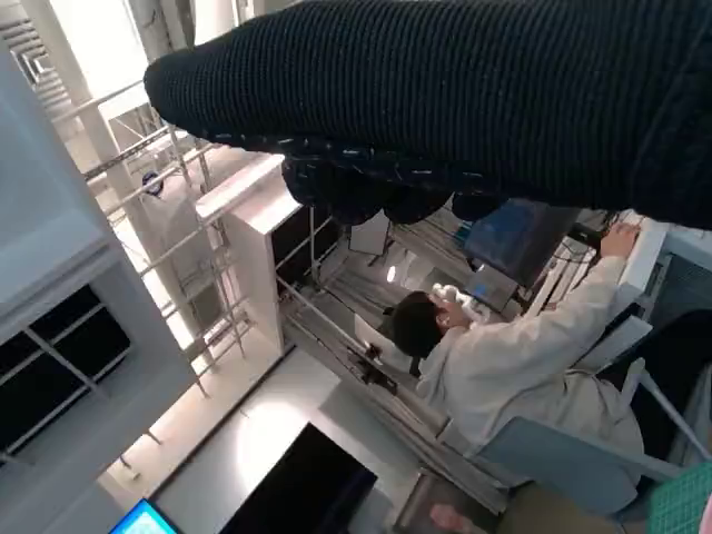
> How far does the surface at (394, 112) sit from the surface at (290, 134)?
About 0.8 in
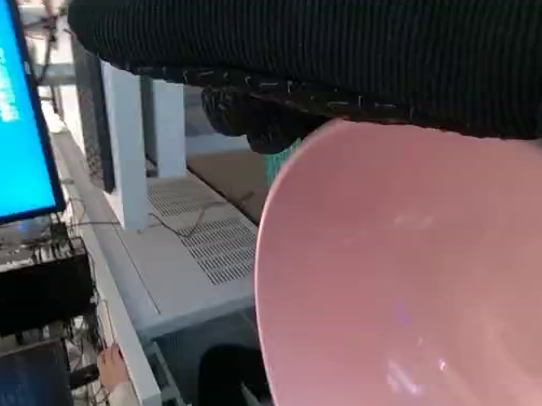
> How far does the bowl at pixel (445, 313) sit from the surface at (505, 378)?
About 1.2 in
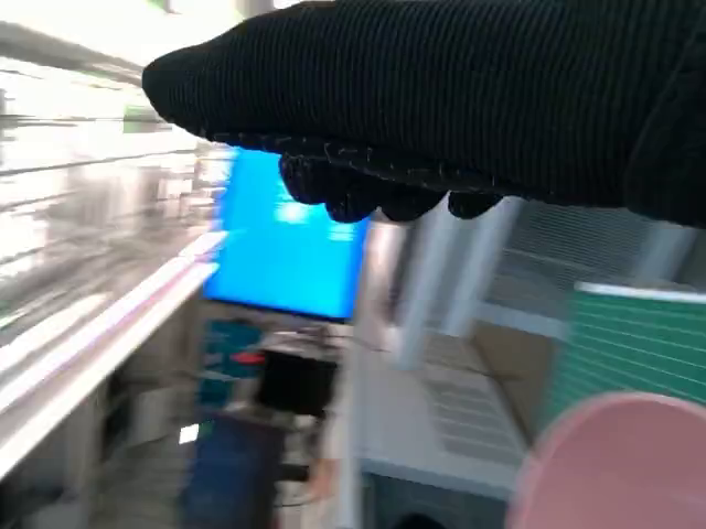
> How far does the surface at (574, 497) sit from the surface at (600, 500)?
About 0.4 in
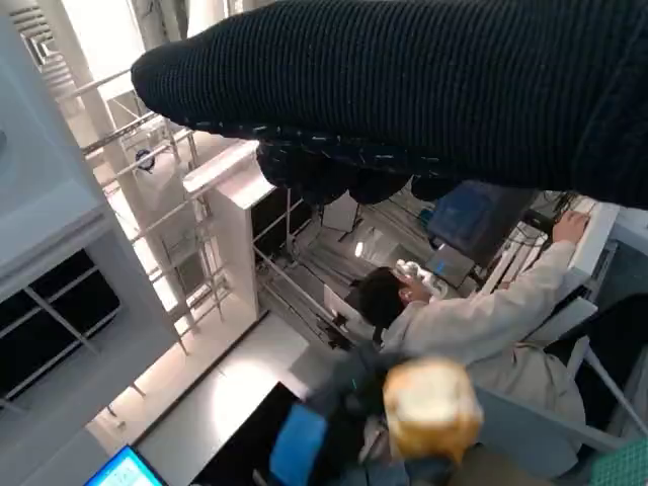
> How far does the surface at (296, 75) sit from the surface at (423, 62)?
About 0.9 in
